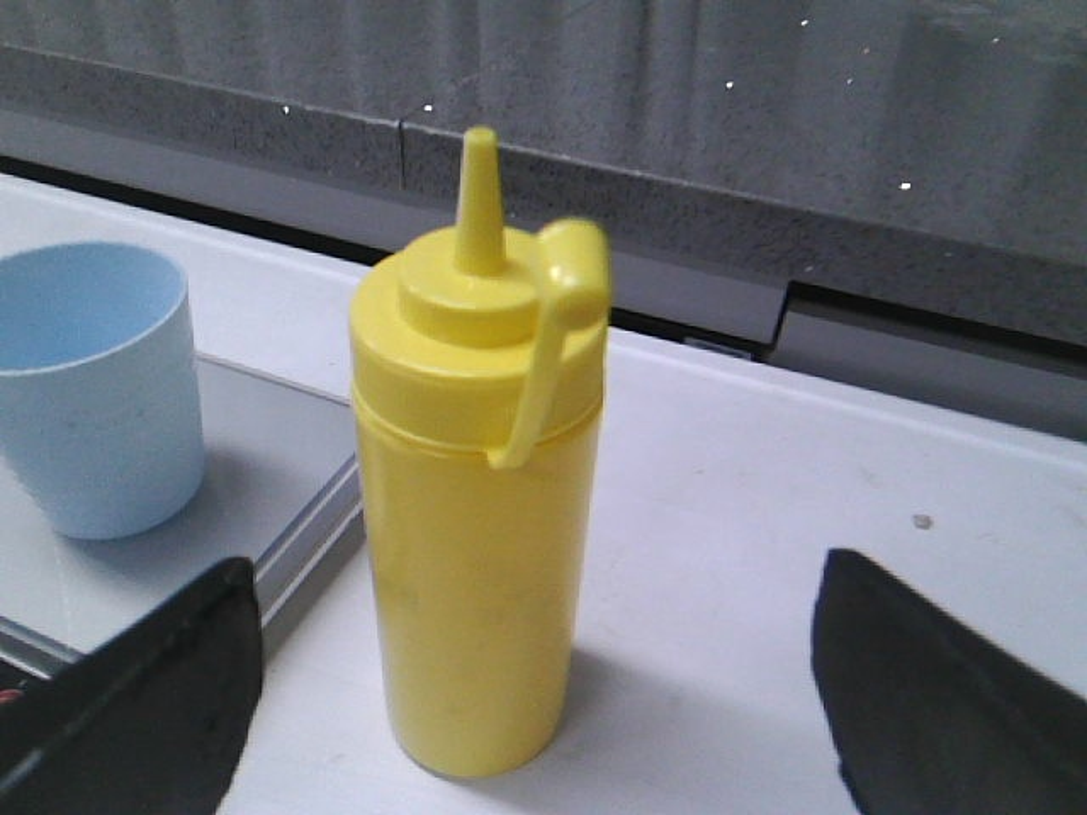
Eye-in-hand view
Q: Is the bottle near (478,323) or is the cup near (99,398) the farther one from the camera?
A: cup
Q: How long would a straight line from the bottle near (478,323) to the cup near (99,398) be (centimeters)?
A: 14.1
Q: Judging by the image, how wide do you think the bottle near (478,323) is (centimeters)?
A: 5.6
